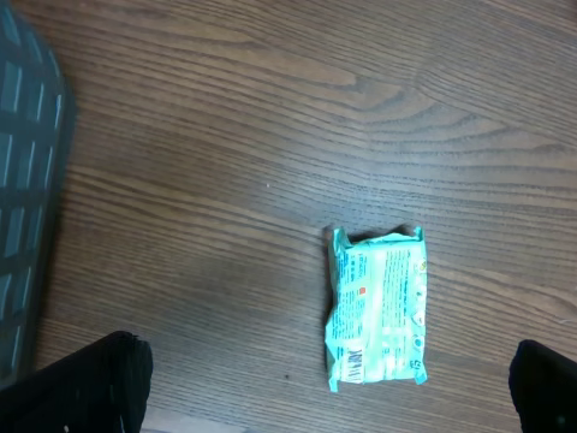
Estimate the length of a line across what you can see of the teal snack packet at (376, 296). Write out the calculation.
Physical size ≈ 10.9 cm
Edge pixels: (376, 238), (376, 381)
Size in pixels = 381 − 238 = 143 px
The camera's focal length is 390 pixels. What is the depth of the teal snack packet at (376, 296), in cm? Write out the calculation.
Depth = focal length × physical size ÷ size in pixels = 390 × 10.9 ÷ 143 = 29.7 cm
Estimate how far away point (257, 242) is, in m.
0.296
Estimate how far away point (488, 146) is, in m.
0.318
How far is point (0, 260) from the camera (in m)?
0.197
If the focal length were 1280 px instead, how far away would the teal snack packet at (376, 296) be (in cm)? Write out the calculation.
Depth = focal length × physical size ÷ size in pixels = 1280 × 10.9 ÷ 143 = 97.6 cm
